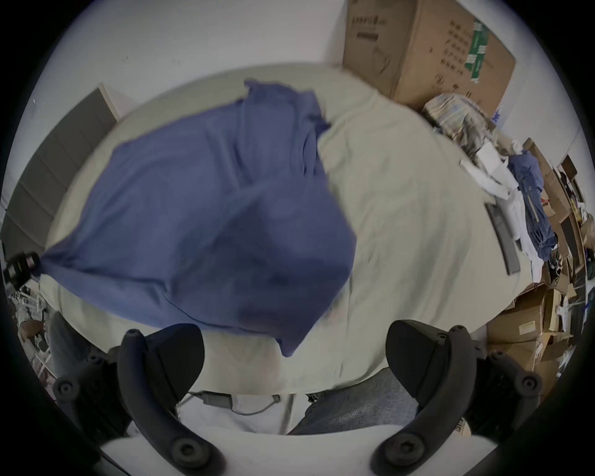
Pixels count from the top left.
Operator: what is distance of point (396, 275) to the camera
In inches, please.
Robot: Around 6.6 in.
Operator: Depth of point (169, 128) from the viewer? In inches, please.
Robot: 12.5 in.
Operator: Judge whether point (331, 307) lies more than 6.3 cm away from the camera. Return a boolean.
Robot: True
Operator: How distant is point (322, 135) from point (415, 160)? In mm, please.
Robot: Roughly 172 mm.
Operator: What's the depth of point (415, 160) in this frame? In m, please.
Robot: Around 0.250 m.
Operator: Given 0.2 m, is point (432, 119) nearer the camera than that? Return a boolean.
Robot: False
